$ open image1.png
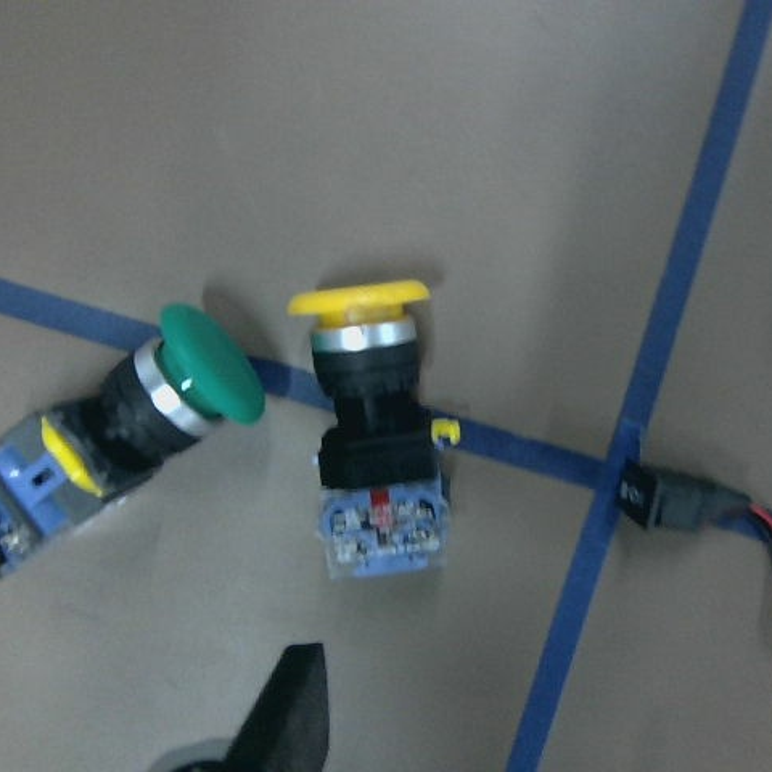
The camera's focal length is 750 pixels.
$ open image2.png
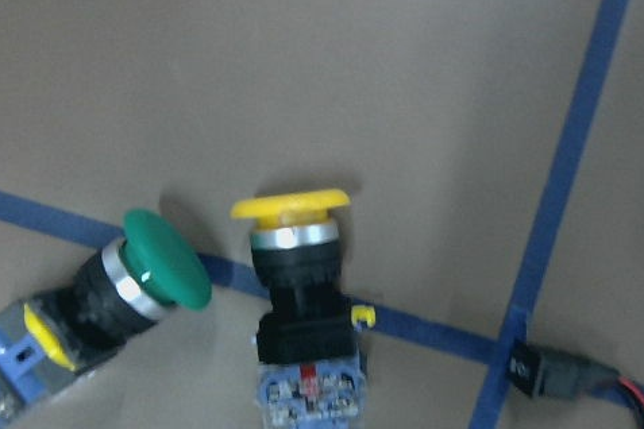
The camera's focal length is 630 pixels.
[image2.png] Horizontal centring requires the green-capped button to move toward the right.
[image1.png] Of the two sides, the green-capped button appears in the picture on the left.
